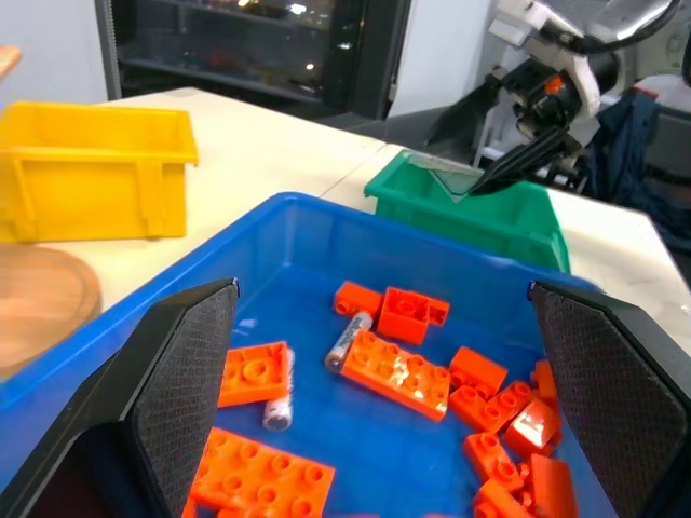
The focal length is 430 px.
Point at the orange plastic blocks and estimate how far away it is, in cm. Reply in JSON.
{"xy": [395, 370], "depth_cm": 23.7}
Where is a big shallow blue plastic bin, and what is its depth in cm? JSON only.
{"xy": [270, 232], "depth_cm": 30.0}
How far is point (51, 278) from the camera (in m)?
0.273
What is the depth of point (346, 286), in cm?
29.8
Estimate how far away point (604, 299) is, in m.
0.079
